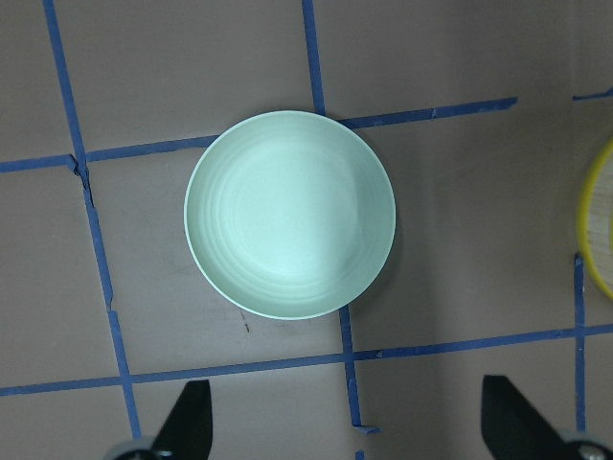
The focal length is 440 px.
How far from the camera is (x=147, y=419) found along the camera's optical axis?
49.1 centimetres

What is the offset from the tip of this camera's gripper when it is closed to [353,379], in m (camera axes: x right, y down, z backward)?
(0.036, 0.102, -0.318)

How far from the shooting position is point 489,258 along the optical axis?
0.45 m

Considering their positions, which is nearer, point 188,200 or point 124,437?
point 188,200

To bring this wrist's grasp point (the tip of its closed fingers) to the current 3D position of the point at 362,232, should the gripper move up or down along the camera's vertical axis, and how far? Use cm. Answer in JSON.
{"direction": "up", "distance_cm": 5.7}

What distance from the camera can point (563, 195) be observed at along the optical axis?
43.9 cm

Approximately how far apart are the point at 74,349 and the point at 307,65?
383 millimetres

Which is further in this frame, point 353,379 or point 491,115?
point 353,379

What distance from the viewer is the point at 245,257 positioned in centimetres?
45.0

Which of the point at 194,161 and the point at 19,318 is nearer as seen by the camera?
the point at 194,161

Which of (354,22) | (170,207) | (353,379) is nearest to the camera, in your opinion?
(354,22)

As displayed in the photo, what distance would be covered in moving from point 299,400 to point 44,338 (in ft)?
0.93

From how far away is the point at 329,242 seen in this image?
448 millimetres

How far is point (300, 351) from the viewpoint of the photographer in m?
0.47

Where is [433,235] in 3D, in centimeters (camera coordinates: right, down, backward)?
(12.6, 0.4, -44.9)

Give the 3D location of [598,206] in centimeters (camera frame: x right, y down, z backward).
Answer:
(27.1, -2.4, -41.5)

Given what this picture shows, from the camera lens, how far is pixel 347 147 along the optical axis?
41.9 centimetres

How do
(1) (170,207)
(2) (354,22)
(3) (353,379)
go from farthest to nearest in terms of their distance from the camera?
(3) (353,379), (1) (170,207), (2) (354,22)

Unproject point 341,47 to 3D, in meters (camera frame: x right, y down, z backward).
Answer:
(0.030, -0.173, -0.418)

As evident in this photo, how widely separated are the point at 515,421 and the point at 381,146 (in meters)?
0.34

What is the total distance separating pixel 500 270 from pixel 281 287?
8.85 inches

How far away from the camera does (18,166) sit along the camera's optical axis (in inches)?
17.42

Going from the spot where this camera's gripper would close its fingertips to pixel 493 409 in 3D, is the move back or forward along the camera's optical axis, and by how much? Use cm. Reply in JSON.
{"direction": "back", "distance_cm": 2.2}

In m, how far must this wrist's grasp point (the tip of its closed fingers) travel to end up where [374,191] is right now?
0.29

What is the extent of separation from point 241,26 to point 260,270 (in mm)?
235

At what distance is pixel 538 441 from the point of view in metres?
0.11
